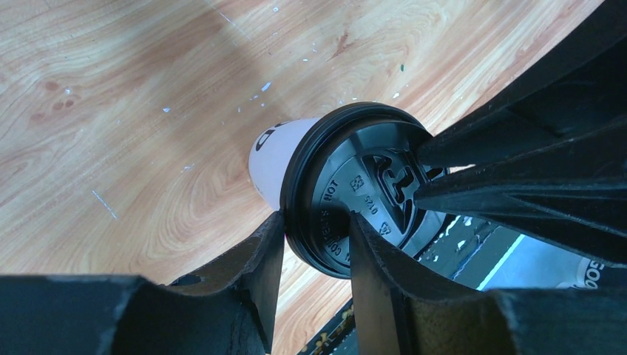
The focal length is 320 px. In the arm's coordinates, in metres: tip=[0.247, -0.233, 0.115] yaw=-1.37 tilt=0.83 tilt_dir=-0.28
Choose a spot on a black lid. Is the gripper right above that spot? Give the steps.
Black lid: pixel (356, 171)
Where the gripper would land: (316, 217)
Gap right in the image ≈ 0.014 m
Gap up in the image ≈ 0.023 m
Image right, in the arm's axes = (cos(yaw), sin(yaw)) = (cos(-1.37), sin(-1.37)) = (0.199, -0.980)
Image up, in the arm's axes = (-sin(yaw), cos(yaw)) = (0.980, 0.199)
Move = gap right × image right + gap up × image up = 0.014 × (0.199, -0.980) + 0.023 × (0.980, 0.199) = (0.025, -0.009) m
New position = tip + move = (0.247, -0.233) + (0.025, -0.009) = (0.272, -0.242) m
Length of the move = √(0.025² + (-0.009)²) = 0.027 m
Lined up (within 0.02 m)? 0.027 ≥ 0.02, so no
